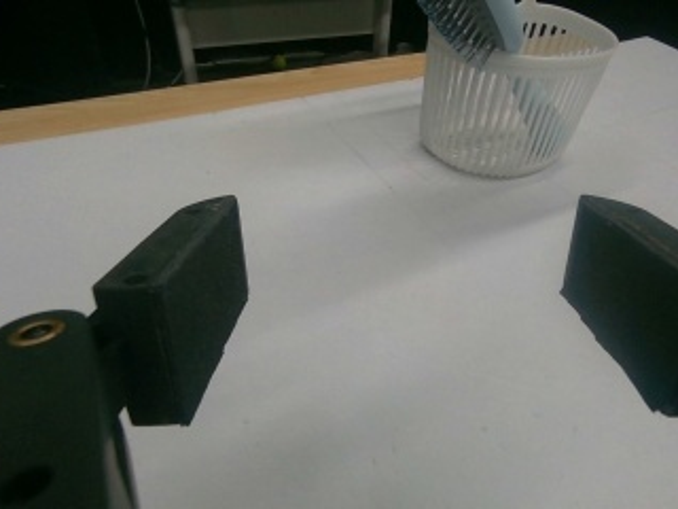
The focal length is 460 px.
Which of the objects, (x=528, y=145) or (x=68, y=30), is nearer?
(x=528, y=145)

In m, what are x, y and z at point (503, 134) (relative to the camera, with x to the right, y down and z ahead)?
(0.115, -0.084, 0.311)

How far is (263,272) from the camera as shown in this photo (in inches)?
10.40

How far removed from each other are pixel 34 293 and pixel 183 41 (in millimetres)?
1495

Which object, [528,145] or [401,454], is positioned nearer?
[401,454]

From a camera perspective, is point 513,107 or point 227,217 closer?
point 227,217

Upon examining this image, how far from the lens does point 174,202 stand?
30.5cm

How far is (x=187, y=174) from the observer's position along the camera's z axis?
32.7 cm

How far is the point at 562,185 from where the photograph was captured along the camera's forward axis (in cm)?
34.1

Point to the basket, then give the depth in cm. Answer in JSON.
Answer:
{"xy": [515, 98], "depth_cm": 29.0}

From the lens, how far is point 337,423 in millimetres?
200

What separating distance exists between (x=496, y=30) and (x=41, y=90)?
5.306ft

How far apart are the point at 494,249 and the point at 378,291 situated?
8.6 centimetres

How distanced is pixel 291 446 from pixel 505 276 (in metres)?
0.156

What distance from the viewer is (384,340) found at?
0.233m

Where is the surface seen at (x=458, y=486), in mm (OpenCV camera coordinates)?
(49, 94, 182)

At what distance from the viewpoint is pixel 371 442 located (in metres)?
0.194

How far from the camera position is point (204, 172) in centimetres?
33.1
